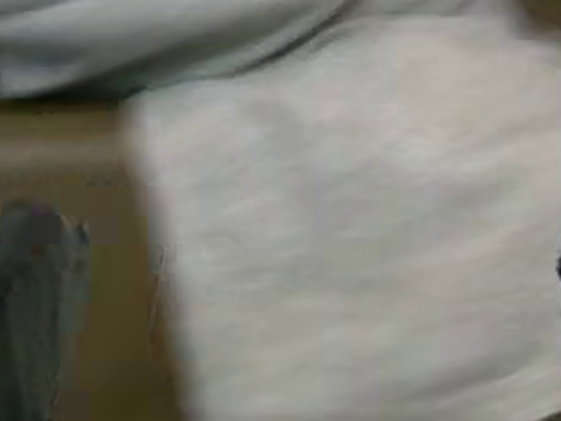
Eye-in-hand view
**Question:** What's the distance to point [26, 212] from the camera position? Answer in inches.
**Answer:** 3.6 in

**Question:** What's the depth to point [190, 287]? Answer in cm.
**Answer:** 24.7 cm

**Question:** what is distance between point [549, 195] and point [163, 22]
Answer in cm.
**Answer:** 14.8 cm

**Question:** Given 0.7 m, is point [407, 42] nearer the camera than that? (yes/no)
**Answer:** yes

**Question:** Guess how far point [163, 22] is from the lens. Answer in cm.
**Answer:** 22.4 cm

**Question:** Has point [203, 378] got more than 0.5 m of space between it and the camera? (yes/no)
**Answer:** no

